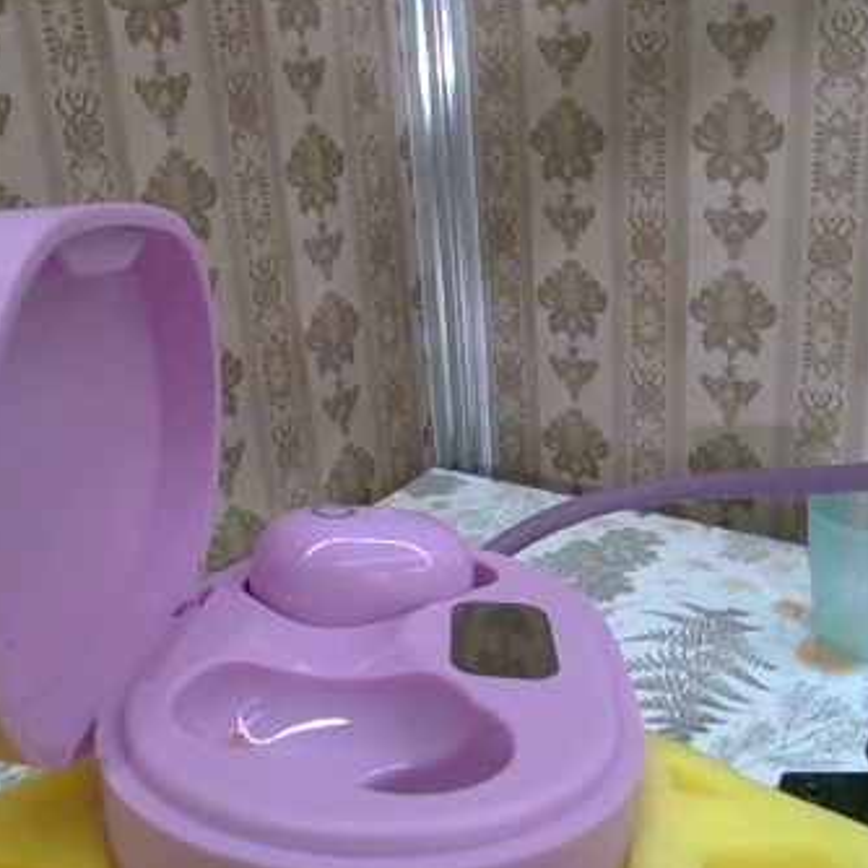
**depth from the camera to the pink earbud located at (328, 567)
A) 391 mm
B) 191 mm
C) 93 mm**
C

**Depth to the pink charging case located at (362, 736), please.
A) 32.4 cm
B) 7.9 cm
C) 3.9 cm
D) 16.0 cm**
B

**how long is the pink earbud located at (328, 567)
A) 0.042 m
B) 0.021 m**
B

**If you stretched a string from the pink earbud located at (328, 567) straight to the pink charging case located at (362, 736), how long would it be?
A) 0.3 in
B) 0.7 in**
B

